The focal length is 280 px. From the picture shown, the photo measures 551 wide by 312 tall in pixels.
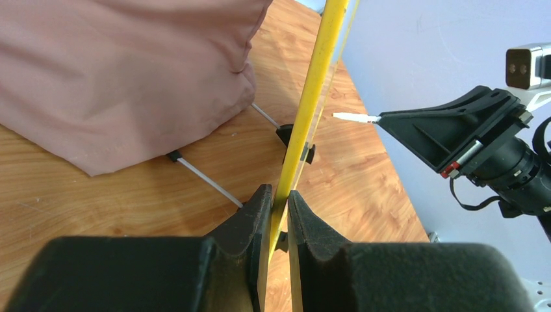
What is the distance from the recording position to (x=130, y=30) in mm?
239

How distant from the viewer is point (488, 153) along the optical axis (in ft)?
0.90

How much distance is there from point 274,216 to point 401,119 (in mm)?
221

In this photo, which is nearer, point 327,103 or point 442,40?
point 327,103

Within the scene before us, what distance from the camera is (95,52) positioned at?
21.4cm

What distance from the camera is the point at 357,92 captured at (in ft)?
2.52

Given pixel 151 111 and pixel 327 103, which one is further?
pixel 327 103

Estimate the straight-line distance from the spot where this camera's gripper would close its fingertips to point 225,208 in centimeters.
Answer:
16.5

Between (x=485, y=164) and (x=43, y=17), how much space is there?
40.8 centimetres

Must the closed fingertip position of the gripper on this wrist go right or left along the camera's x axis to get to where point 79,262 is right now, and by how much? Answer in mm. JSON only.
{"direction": "left", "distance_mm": 23}

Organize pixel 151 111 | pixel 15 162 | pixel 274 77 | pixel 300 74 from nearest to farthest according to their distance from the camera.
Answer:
pixel 15 162 < pixel 151 111 < pixel 274 77 < pixel 300 74

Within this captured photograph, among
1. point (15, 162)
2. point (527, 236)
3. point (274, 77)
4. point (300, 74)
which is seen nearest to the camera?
point (15, 162)

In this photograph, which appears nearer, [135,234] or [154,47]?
[135,234]

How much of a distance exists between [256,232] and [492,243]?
33.37 inches

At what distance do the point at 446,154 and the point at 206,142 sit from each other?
259mm

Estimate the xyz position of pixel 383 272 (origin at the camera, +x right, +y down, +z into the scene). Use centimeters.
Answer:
(1.2, 1.3, 3.2)

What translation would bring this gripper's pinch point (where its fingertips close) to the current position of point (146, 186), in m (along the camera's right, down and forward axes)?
(-0.118, 0.006, 0.099)

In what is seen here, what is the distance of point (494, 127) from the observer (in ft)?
0.90

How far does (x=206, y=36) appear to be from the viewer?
0.30m

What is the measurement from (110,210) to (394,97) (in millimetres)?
752

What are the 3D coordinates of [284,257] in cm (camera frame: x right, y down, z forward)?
(0.5, 11.7, 33.2)

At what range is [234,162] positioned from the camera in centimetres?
33.7

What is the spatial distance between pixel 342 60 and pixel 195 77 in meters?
0.66

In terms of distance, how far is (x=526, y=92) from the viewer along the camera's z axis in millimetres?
281

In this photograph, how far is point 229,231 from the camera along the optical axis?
0.09 m

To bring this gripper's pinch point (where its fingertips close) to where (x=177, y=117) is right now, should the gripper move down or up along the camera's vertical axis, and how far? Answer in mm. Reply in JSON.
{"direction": "up", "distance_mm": 59}

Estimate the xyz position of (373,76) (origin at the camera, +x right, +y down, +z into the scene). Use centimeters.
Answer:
(27.0, -23.8, 80.7)
